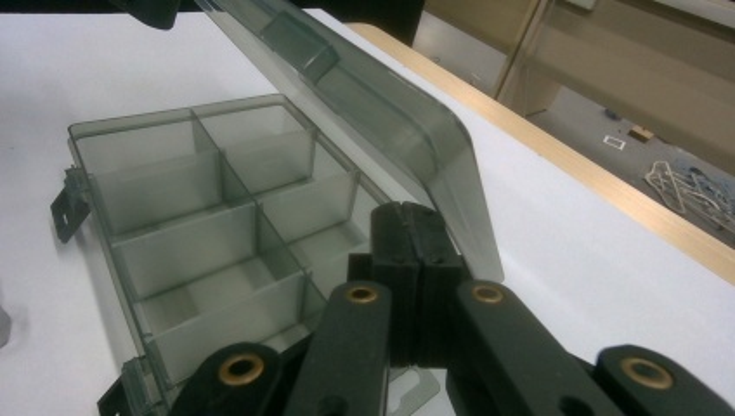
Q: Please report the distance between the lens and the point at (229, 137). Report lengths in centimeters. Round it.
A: About 26 centimeters.
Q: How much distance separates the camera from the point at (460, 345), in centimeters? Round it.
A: About 7 centimeters.
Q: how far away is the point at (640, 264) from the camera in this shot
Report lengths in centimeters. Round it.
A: About 27 centimeters.
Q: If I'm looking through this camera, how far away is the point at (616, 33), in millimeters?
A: About 1263 millimeters.
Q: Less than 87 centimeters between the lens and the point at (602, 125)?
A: No.
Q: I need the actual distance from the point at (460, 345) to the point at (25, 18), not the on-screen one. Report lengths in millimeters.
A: About 505 millimeters.
